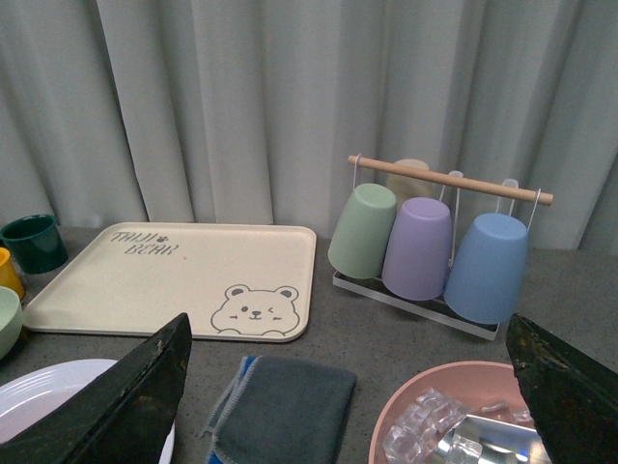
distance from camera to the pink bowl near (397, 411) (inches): 12.3
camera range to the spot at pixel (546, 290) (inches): 22.4
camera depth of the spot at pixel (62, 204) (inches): 28.9
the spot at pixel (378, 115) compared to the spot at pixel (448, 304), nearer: spot at pixel (448, 304)
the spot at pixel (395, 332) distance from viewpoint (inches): 19.5
